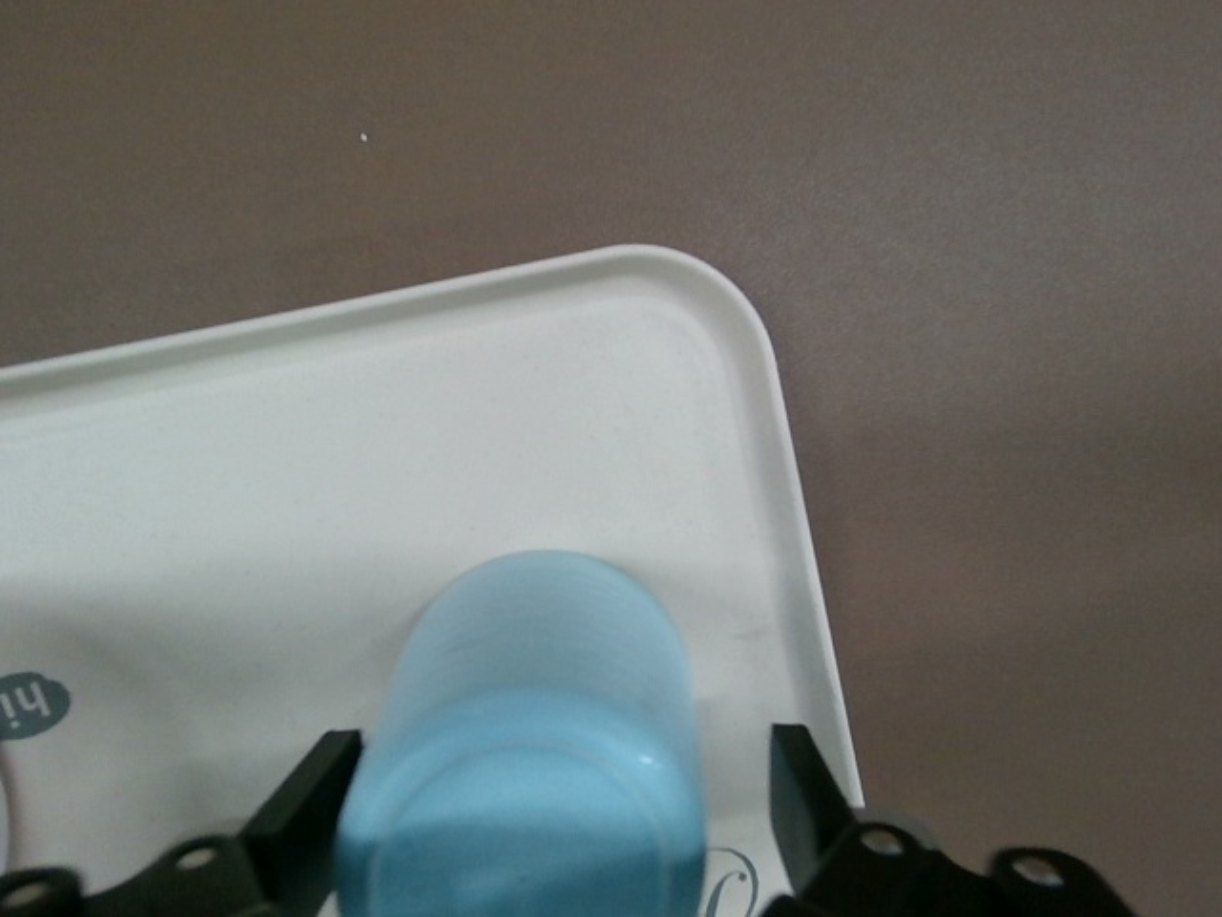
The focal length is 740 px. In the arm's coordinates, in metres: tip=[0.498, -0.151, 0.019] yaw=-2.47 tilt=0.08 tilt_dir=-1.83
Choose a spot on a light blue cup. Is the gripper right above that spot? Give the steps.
Light blue cup: at (527, 782)
Spot straight below the gripper: (570, 746)
Offset right in the image: about -0.006 m
Offset up in the image: about 0.016 m, ignoring height (the point only appears below the landing spot because of the viewpoint)
Image right, in the arm's axes = (cos(yaw), sin(yaw)) = (cos(-2.47), sin(-2.47)) = (-0.783, -0.622)
Image up, in the arm's axes = (-sin(yaw), cos(yaw)) = (0.622, -0.783)
Move = offset right * image right + offset up * image up = -0.006 * (-0.783, -0.622) + 0.016 * (0.622, -0.783) = (0.015, -0.009) m
New position = tip + move = (0.498, -0.151) + (0.015, -0.009) = (0.513, -0.160) m
Length of the move = sqrt(0.015^2 + (-0.009)^2) = 0.017 m
Lined up (within 0.02 m)? 0.017 < 0.02, so yes
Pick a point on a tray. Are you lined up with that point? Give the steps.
Tray: at (239, 501)
Spot straight below the gripper: (570, 746)
Offset right in the image: about -0.080 m
Offset up in the image: about 0.055 m
Image right, in the arm's axes = (cos(yaw), sin(yaw)) = (cos(-2.47), sin(-2.47)) = (-0.783, -0.622)
Image up, in the arm's axes = (-sin(yaw), cos(yaw)) = (0.622, -0.783)
Move = offset right * image right + offset up * image up = -0.080 * (-0.783, -0.622) + 0.055 * (0.622, -0.783) = (0.097, 0.007) m
New position = tip + move = (0.498, -0.151) + (0.097, 0.007) = (0.595, -0.144) m
Length of the move = sqrt(0.097^2 + 0.007^2) = 0.097 m
Lined up (within 0.02 m)? 0.097 >= 0.02, so no
